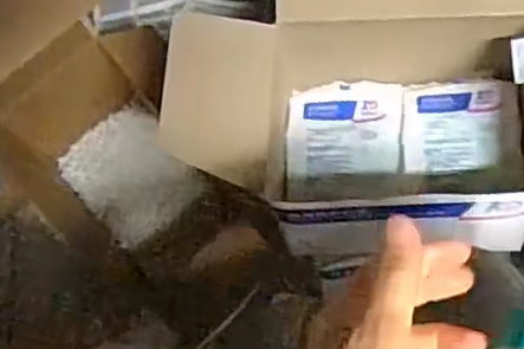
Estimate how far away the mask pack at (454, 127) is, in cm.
83.0
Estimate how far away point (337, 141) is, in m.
0.834
